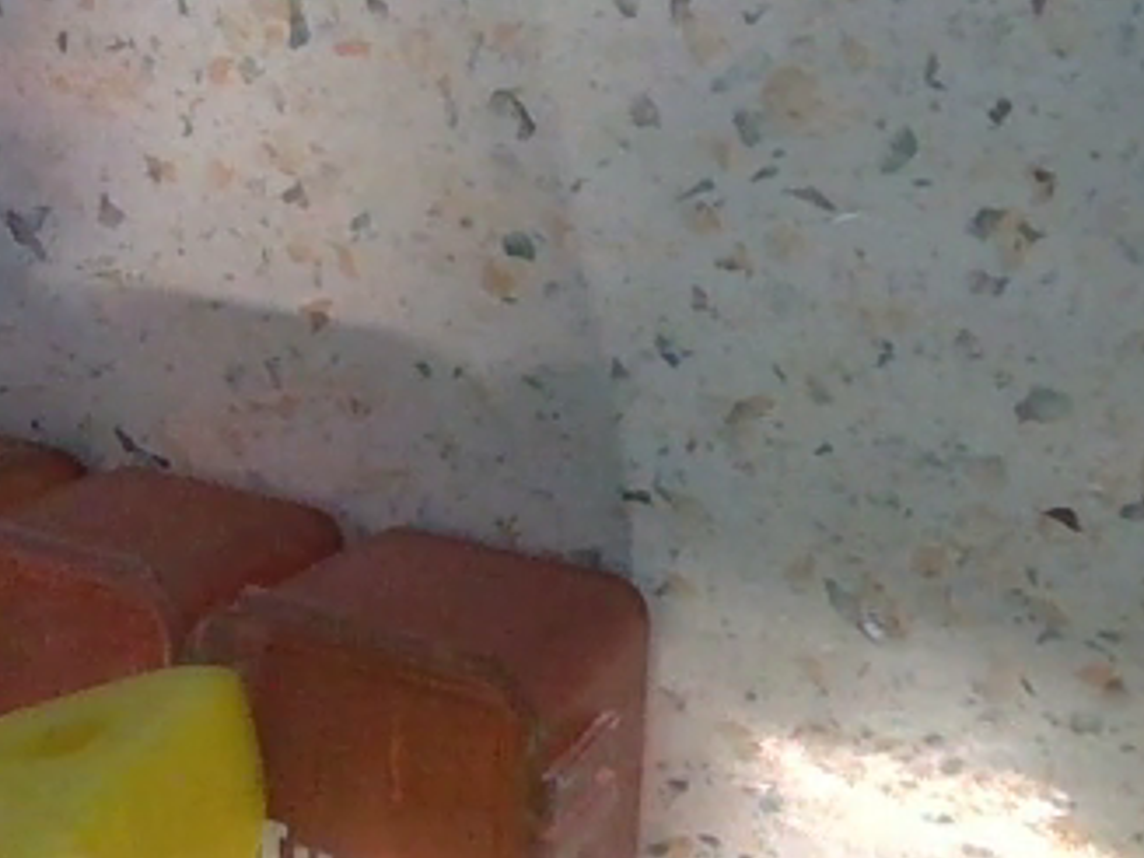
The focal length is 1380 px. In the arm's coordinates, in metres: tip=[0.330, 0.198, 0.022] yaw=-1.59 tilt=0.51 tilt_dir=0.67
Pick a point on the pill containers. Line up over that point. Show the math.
Pill containers: at (414, 775)
Going straight down, the gripper lands at: (823, 669)
Offset right in the picture: about -0.022 m
Offset up in the picture: about -0.002 m
Picture right, in the arm's axes = (cos(yaw), sin(yaw)) = (cos(-1.59), sin(-1.59)) = (-0.019, -1.000)
Picture up, in the arm's axes = (-sin(yaw), cos(yaw)) = (1.000, -0.019)
Move = offset right * picture right + offset up * picture up = -0.022 * (-0.019, -1.000) + (-0.002) * (1.000, -0.019) = (-0.002, 0.022) m
Goal = tip + move = (0.330, 0.198) + (-0.002, 0.022) = (0.328, 0.220) m
Distance to move = sqrt((-0.002)^2 + 0.022^2) = 0.022 m
Lined up before the move (within 0.02 m)? 0.022 >= 0.02, so no
